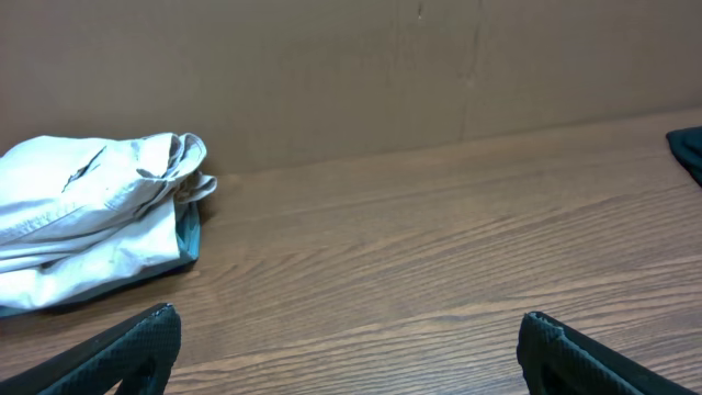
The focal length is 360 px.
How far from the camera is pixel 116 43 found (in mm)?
466

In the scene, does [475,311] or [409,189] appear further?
[409,189]

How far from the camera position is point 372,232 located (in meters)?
0.43

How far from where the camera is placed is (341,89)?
0.57 metres

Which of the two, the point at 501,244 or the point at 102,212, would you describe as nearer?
the point at 102,212

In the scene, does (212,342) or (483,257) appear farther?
(483,257)

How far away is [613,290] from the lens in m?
0.33

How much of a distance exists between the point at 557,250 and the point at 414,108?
13.11 inches

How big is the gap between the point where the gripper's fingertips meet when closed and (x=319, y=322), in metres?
0.23

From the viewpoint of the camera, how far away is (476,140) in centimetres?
66.4

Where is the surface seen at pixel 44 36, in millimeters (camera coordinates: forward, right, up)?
(446, -389, 204)

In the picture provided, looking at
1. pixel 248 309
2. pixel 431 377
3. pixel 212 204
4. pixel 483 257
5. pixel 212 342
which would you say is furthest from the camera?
pixel 212 204

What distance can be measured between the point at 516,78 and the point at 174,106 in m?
0.56

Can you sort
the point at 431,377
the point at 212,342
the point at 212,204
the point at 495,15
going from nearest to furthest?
the point at 431,377
the point at 212,342
the point at 212,204
the point at 495,15

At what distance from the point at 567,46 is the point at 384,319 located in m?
0.59

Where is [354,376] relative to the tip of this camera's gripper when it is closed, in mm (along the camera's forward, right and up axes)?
(173, 3, -101)

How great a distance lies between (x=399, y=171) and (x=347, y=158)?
0.11 meters

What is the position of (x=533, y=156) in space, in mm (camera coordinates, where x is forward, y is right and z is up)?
(590, 301, 70)

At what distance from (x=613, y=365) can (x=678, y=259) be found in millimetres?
405

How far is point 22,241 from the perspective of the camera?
1.035 feet

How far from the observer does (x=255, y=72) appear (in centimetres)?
52.4

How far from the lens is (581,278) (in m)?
0.34

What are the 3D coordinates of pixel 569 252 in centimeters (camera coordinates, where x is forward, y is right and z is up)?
(37.4, 22.9, -5.7)

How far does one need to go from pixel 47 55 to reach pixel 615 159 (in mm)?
826

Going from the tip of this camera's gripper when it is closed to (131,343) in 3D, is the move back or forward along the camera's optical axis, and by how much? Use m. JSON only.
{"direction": "back", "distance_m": 0.020}

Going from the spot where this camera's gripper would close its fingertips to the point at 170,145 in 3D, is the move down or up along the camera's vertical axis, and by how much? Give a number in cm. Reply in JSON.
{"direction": "up", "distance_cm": 10.4}

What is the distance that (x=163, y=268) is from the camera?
36.6 cm
